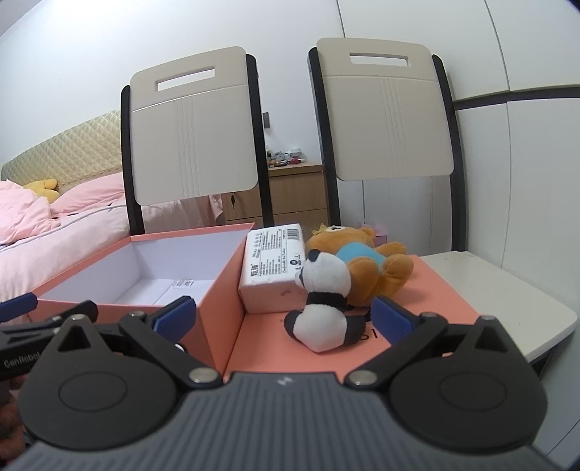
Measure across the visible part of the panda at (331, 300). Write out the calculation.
Real span: about 9.9 cm
Endpoints: (317, 352), (342, 260)
Span in the image = sqrt((342 - 317)^2 + (352 - 260)^2) = 95 px
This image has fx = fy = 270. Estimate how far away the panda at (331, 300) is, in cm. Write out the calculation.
Distance from the camera = focal length * real span / span in the image = 270 * 9.9 / 95 = 28.1 cm
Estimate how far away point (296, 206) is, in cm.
102.3
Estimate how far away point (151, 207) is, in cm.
68.7
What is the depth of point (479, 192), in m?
0.489
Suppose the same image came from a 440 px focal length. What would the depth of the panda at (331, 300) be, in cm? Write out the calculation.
Distance from the camera = focal length * real span / span in the image = 440 * 9.9 / 95 = 45.9 cm
